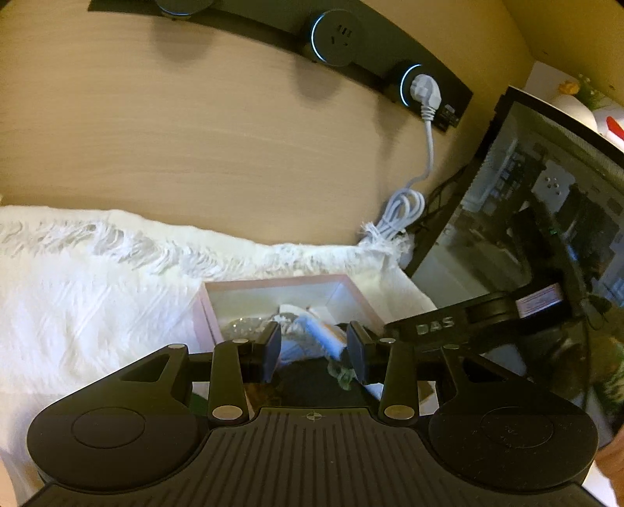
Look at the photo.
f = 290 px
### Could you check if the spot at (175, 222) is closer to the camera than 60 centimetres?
Yes

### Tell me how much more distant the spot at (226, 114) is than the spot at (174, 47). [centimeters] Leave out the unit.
7.2

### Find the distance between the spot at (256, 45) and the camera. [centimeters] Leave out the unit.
22.2

